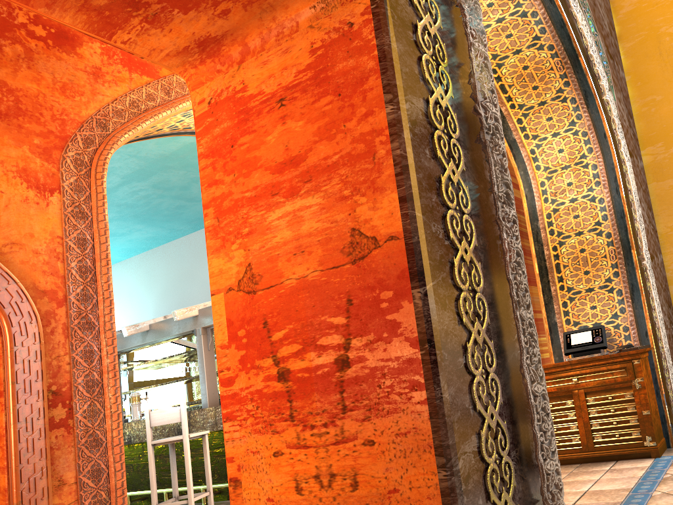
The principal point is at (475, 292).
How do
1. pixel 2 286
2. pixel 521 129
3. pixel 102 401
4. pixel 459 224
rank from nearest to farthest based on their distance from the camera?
1. pixel 459 224
2. pixel 2 286
3. pixel 102 401
4. pixel 521 129

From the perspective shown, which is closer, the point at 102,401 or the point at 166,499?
the point at 102,401

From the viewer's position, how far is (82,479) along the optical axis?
377 centimetres

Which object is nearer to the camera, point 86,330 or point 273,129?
point 273,129

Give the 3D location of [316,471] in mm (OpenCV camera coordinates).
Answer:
(-592, 698, 2183)

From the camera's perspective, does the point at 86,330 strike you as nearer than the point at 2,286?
No

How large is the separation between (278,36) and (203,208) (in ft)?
2.73

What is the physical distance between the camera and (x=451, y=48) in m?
2.65

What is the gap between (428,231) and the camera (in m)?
2.10

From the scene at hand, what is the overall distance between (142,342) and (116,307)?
12.0 ft

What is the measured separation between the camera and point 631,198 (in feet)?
20.9

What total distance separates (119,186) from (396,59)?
23.8 ft

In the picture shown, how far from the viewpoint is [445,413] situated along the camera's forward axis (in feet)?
6.45

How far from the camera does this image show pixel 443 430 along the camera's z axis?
195 cm

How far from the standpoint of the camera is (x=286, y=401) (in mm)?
2274

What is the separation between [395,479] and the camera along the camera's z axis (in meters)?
2.01

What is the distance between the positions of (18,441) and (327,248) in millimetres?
2803

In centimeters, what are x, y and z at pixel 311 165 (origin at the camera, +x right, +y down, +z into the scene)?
(-66, -52, 228)

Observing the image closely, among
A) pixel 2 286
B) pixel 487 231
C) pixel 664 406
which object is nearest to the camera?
pixel 487 231

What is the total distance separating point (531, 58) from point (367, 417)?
15.1ft

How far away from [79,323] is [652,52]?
760 centimetres

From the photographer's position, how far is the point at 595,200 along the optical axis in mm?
6183

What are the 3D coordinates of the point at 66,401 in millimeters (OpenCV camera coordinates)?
(-2739, 739, 3805)
